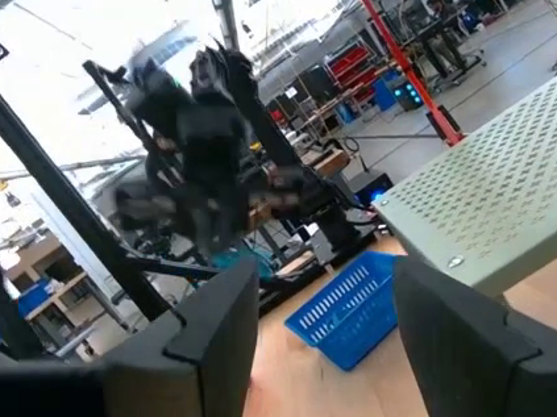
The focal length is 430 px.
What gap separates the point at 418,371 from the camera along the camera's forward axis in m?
0.089

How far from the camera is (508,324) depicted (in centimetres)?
6.7

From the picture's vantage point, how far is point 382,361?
45.7 centimetres

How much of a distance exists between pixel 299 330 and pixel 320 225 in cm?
28.1

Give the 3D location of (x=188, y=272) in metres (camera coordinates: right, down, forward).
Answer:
(-0.163, 0.118, 0.795)

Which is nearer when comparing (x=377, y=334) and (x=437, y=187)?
(x=437, y=187)

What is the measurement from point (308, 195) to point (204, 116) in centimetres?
38.1

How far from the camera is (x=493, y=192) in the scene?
0.278 m

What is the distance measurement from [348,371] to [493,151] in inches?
11.22

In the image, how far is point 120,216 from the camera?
43.5 centimetres

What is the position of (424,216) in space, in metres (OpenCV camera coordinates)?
(0.109, 0.006, 0.315)

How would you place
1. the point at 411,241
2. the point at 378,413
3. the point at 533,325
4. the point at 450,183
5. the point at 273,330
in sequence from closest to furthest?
the point at 533,325 → the point at 411,241 → the point at 450,183 → the point at 378,413 → the point at 273,330

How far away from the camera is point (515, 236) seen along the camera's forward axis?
0.714 feet

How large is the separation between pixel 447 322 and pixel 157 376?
0.050m

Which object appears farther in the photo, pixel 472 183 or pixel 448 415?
pixel 472 183

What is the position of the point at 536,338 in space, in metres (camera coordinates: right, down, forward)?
(0.038, 0.019, 0.062)

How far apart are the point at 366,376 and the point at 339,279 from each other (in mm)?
154

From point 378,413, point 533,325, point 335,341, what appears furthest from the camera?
point 335,341

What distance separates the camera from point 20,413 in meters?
0.036

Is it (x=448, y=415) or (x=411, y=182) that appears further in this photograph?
(x=411, y=182)

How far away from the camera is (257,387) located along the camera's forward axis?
1.907 ft

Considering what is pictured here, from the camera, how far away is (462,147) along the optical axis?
0.391 metres

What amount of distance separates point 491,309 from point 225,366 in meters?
0.047
